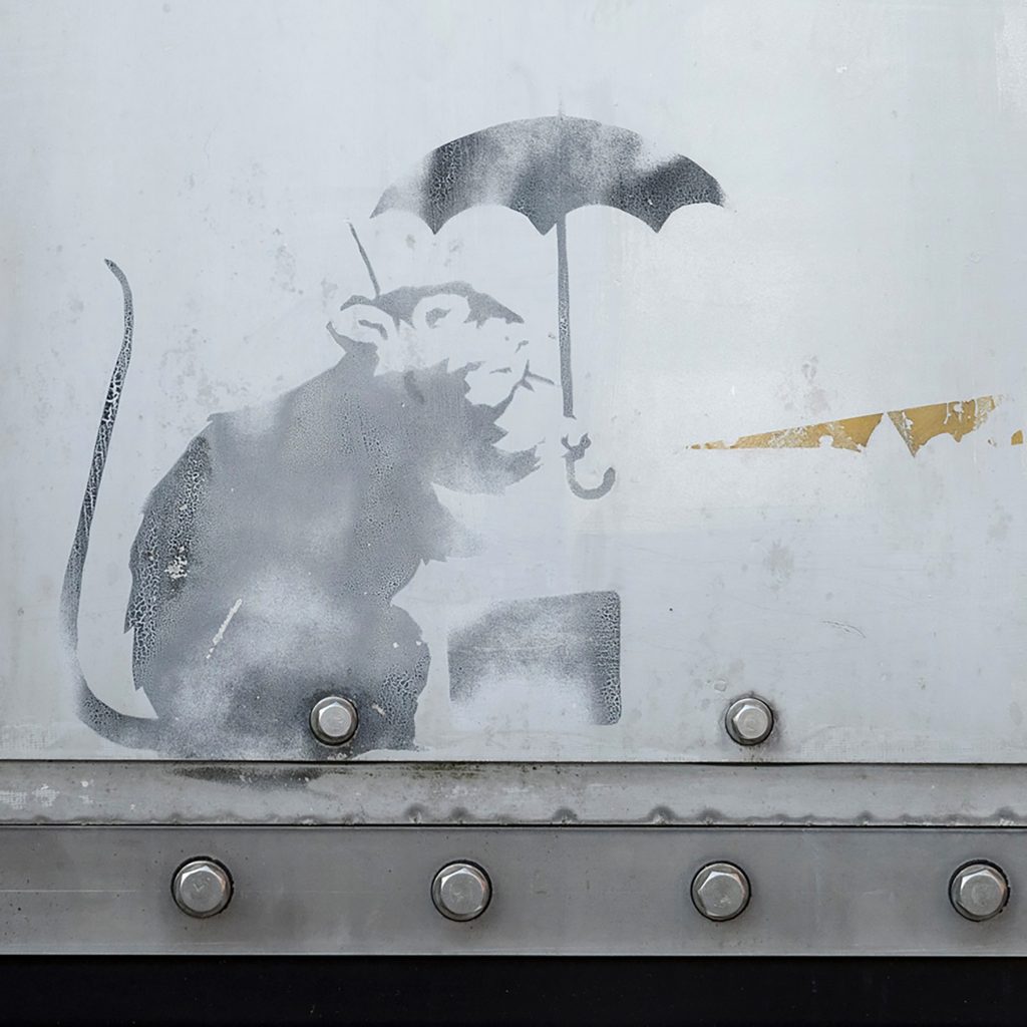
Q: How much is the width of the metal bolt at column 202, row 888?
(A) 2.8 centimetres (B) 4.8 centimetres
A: A
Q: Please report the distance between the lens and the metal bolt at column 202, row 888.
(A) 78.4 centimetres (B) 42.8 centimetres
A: A
